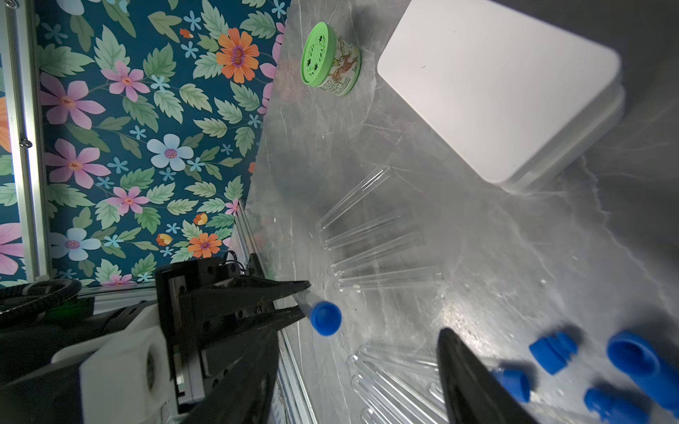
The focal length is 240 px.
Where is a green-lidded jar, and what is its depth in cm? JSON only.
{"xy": [331, 58], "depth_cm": 27.6}
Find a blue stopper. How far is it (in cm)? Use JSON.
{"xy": [326, 314], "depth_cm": 13.2}
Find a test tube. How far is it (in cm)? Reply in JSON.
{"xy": [383, 172], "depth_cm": 25.9}
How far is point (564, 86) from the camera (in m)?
0.105
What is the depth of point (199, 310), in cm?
17.6
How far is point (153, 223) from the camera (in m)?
0.650
